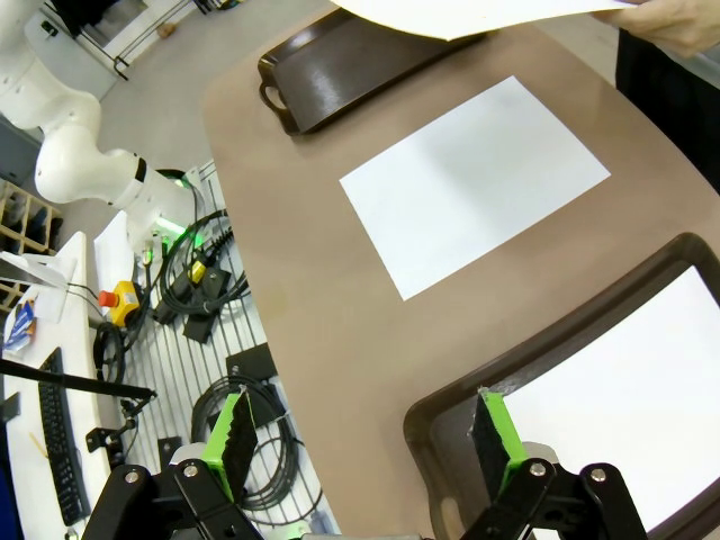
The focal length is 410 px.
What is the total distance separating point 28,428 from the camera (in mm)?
817

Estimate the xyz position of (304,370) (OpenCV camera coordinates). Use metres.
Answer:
(-0.073, 0.111, 0.485)

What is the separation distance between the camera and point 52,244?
8.525 ft

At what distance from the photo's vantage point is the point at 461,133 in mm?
513

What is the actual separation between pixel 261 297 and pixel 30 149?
4.384 m

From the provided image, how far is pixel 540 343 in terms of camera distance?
0.380 m

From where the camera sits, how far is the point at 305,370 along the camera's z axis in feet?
1.590

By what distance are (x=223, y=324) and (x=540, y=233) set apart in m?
0.579

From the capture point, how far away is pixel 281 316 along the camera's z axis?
1.717 ft

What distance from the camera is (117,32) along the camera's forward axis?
2.966 m

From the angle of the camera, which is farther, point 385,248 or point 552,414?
point 385,248

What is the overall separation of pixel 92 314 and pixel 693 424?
121.4 centimetres

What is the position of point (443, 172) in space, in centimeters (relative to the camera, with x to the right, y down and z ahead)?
(10.3, -13.9, 50.4)

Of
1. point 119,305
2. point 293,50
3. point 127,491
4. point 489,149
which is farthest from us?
point 119,305

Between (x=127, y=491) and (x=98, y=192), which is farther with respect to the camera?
(x=98, y=192)

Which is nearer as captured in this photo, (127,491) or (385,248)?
(127,491)

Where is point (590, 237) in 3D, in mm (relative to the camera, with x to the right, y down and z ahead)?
(255, -48, 407)

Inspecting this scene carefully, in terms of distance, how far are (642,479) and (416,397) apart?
26.3 cm

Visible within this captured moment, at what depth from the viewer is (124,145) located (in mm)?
2630

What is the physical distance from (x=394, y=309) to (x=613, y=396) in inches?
10.34

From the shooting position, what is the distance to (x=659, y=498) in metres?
0.283

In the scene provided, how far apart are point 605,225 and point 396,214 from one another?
25.8 centimetres

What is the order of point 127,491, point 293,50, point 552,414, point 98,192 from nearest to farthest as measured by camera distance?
point 127,491, point 552,414, point 98,192, point 293,50
